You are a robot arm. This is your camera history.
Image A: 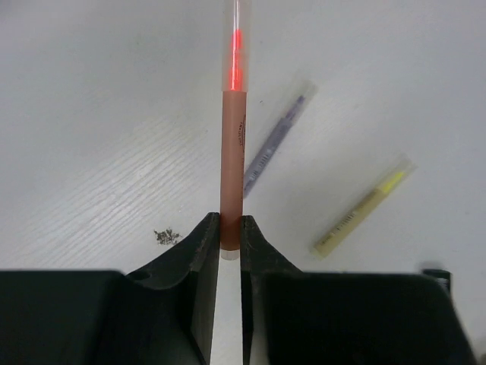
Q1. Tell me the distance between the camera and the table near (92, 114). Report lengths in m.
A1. 0.245 metres.

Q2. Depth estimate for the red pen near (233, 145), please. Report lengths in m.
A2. 0.134 metres.

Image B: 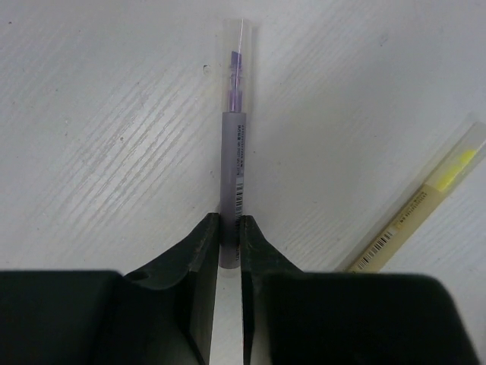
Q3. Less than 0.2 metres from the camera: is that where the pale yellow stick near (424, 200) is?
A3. Yes.

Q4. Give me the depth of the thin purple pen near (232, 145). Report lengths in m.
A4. 0.139 metres.

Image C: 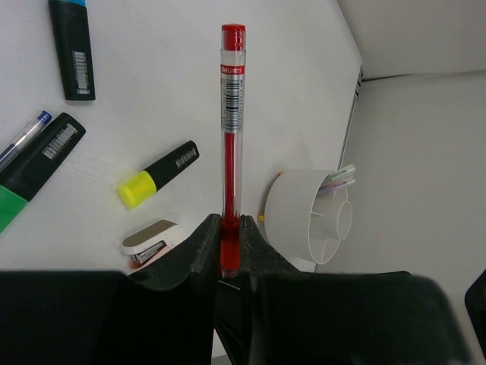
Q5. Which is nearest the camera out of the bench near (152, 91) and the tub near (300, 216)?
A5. The bench.

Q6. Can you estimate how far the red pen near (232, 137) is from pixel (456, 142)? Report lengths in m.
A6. 0.765 metres.

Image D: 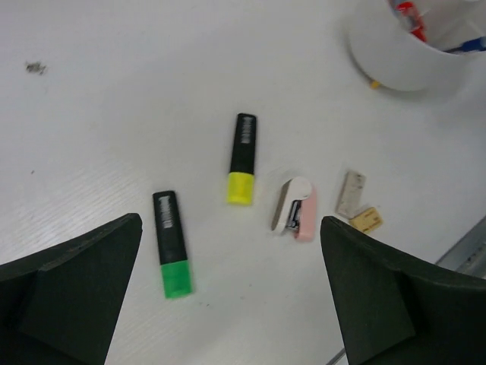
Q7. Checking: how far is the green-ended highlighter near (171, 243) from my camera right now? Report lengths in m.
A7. 0.290 metres.

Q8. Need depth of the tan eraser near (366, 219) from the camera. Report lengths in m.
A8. 0.333 metres.

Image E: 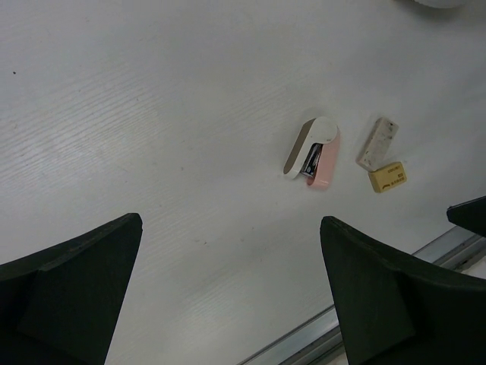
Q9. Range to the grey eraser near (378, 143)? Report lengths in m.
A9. 0.297 metres.

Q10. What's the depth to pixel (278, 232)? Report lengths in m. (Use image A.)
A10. 0.256 metres.

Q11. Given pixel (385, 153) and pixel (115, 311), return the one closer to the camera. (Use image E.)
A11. Pixel (115, 311).

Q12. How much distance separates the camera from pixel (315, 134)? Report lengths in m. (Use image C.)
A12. 0.599 metres.

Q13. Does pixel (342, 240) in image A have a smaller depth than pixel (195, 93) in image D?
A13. Yes.

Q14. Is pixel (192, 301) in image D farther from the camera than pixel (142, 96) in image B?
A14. Yes.

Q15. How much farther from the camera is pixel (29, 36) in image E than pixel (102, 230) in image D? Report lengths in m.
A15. 0.137 metres.

